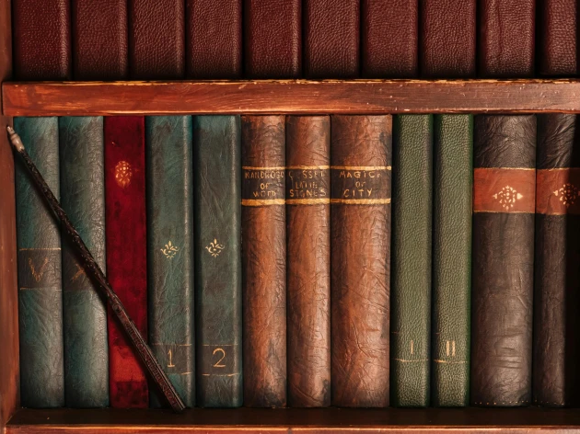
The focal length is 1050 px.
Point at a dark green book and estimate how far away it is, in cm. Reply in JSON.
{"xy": [410, 261], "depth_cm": 91.4}
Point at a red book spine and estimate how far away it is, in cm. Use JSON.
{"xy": [126, 252], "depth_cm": 92.0}
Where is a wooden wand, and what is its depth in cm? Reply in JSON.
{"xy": [101, 280], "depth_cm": 90.6}
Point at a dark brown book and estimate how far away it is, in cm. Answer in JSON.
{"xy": [263, 261], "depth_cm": 91.5}
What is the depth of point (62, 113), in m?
0.897
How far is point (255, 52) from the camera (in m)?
0.910
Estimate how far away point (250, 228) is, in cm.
91.4
